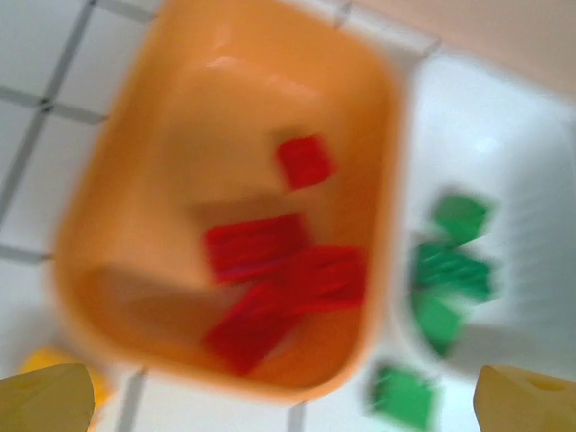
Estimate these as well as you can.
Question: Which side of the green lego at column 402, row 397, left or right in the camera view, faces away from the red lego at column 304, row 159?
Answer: Right.

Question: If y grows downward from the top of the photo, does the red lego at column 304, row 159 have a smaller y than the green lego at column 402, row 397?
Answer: Yes.

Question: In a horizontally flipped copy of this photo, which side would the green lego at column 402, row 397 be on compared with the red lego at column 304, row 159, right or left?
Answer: Left.

